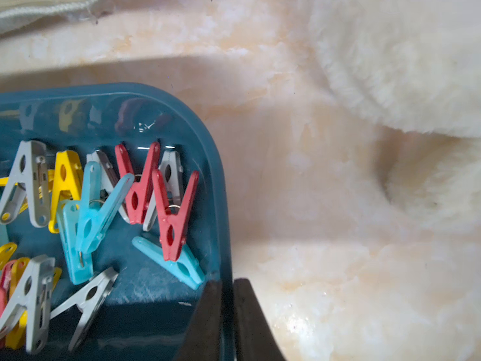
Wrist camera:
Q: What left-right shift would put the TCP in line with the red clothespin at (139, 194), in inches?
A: left: 2.2
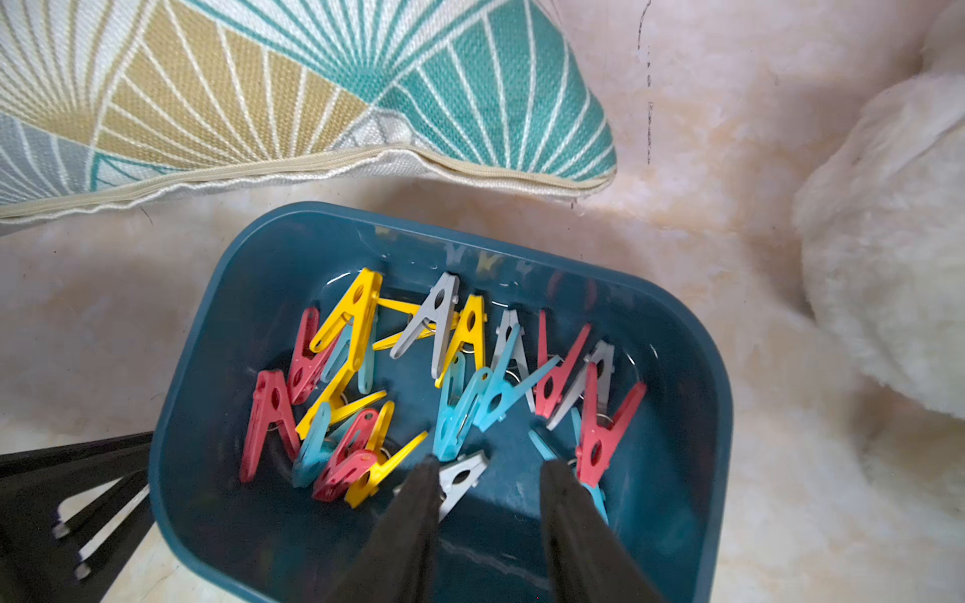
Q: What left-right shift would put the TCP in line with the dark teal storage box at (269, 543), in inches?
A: left: 4.2
